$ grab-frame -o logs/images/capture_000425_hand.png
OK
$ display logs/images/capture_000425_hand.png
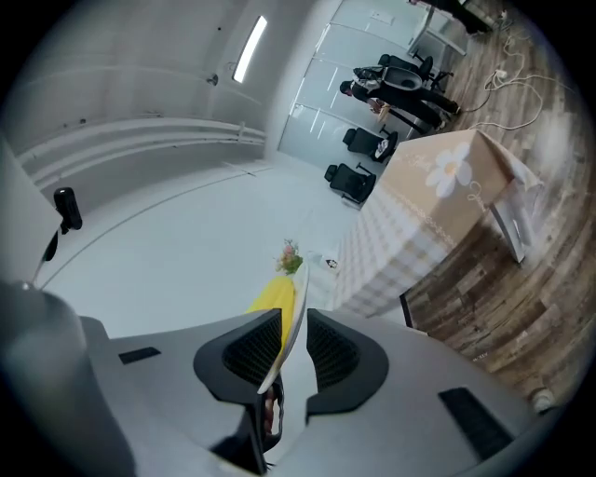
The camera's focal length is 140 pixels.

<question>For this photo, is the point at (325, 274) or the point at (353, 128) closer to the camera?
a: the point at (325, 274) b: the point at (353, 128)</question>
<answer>a: the point at (325, 274)</answer>
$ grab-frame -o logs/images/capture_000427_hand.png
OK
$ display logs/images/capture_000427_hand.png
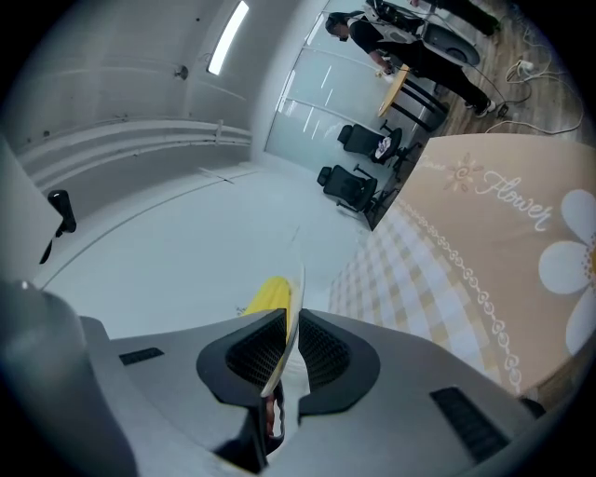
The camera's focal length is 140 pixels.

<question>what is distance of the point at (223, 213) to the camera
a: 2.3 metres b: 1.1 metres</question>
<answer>b: 1.1 metres</answer>
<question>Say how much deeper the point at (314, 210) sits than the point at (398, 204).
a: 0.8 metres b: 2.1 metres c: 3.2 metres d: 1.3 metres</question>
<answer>d: 1.3 metres</answer>
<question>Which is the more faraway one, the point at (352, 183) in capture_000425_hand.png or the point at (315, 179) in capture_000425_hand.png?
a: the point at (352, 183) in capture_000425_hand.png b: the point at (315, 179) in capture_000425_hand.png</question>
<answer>b: the point at (315, 179) in capture_000425_hand.png</answer>
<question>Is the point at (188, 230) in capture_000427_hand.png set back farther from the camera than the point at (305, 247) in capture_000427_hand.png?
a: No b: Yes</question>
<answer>a: No</answer>
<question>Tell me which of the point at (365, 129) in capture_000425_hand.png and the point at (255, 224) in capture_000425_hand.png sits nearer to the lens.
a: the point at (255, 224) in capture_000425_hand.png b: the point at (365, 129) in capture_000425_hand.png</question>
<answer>a: the point at (255, 224) in capture_000425_hand.png</answer>
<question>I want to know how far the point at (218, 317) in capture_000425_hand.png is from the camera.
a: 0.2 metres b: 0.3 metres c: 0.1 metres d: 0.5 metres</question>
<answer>d: 0.5 metres</answer>
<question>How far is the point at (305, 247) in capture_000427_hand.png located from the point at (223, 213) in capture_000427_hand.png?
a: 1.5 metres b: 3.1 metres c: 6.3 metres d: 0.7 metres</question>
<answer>d: 0.7 metres</answer>
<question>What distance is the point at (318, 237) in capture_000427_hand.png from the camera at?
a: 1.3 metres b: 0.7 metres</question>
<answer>a: 1.3 metres</answer>
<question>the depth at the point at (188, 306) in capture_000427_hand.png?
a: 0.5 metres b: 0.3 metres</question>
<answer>a: 0.5 metres</answer>
